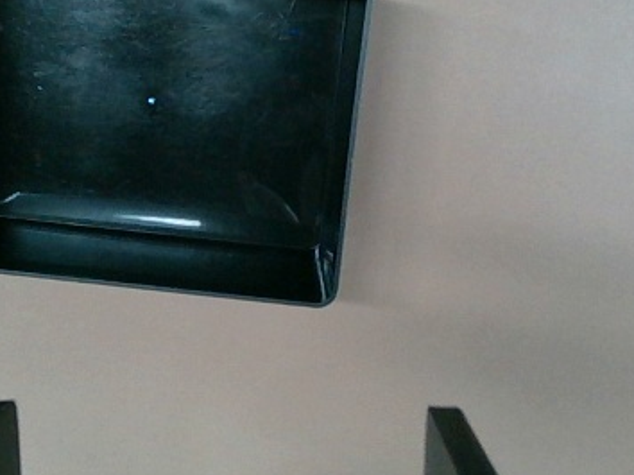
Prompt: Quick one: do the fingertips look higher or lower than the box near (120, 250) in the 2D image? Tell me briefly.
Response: In the 2D image, the fingertips appear lower than the box near (120, 250).

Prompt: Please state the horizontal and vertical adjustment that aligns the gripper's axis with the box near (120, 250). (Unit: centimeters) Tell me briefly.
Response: The gripper should go 11.1 cm left and 5.1 cm down.

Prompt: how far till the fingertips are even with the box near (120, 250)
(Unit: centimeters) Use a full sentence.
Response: In the pointing direction, the distance still to close between the jaws and the box near (120, 250) is 39.9 cm.

